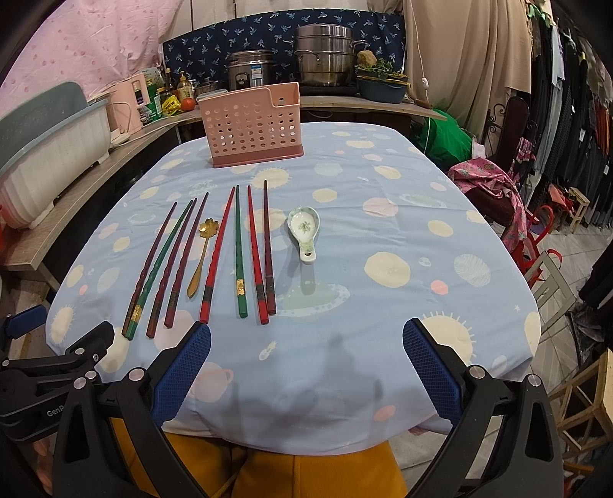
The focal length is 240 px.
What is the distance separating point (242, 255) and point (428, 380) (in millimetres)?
219

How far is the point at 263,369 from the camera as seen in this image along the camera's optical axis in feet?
0.552

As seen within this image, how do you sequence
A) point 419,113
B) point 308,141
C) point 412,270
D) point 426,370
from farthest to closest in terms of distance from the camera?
1. point 419,113
2. point 308,141
3. point 412,270
4. point 426,370

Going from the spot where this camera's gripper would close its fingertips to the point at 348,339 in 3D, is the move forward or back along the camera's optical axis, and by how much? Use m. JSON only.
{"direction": "forward", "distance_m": 0.055}

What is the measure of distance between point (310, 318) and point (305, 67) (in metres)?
1.099

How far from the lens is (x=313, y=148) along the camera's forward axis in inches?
18.04

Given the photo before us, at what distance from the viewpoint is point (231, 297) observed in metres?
0.218

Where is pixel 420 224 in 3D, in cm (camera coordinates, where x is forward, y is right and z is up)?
(27.8, 14.4, 4.2)

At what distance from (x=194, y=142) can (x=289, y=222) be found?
1.809 feet

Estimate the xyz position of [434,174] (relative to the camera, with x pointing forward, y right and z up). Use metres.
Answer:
(0.383, 0.237, 0.156)

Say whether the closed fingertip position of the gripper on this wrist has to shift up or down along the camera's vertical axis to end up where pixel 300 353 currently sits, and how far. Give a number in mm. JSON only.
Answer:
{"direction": "down", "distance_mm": 39}

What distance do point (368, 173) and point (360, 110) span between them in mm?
659

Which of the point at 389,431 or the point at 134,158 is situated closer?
the point at 389,431

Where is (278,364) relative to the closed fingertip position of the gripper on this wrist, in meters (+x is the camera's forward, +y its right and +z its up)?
(0.042, -0.024, -0.047)

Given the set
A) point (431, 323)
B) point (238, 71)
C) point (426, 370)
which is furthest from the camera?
point (238, 71)

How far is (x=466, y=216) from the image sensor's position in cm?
29.1

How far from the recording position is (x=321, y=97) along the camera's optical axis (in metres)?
0.849

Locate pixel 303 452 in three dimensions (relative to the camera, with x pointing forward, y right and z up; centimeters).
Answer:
(13.5, -0.3, -14.7)

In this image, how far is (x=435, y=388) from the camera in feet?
0.244

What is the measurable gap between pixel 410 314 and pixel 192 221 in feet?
0.984

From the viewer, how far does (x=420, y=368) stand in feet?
0.300

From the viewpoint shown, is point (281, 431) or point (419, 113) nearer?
point (281, 431)

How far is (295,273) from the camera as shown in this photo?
23.5cm

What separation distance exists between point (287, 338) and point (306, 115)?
922mm

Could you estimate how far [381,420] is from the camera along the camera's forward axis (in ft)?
0.455

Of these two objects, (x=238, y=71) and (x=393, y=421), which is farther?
(x=238, y=71)

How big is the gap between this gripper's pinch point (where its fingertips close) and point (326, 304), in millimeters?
81
